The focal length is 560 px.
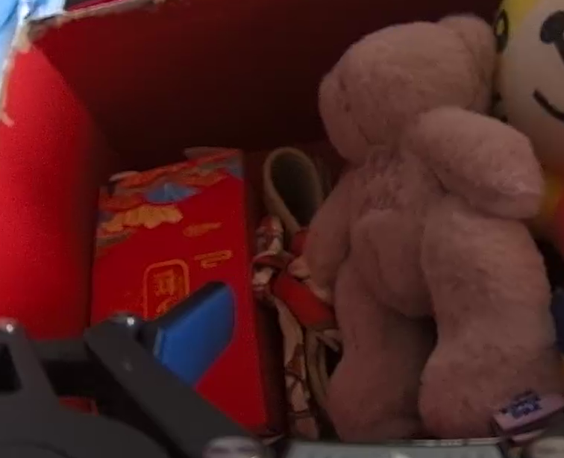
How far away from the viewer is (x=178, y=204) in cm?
25.8

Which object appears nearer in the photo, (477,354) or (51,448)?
(51,448)

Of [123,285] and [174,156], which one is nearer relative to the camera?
[123,285]

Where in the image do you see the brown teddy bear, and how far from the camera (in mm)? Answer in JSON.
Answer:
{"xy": [425, 227], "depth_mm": 163}

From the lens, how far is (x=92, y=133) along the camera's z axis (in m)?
0.28

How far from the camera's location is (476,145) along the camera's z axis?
0.515ft

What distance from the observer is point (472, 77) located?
6.97 inches

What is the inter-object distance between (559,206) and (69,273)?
0.20m

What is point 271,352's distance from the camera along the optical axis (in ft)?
0.73

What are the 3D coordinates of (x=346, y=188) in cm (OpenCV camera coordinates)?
(2.4, -1.5, 20.4)

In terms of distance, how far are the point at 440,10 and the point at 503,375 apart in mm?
157

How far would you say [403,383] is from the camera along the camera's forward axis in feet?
0.54

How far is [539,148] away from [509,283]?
0.05 meters

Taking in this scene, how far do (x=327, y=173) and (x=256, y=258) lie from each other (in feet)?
0.19

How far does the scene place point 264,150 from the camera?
26.6 cm

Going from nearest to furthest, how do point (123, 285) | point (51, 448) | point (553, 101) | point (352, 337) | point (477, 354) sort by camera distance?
point (51, 448) < point (477, 354) < point (553, 101) < point (352, 337) < point (123, 285)

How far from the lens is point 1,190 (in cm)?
19.6

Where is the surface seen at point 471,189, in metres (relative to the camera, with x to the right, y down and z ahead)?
(0.055, -0.011, 0.154)
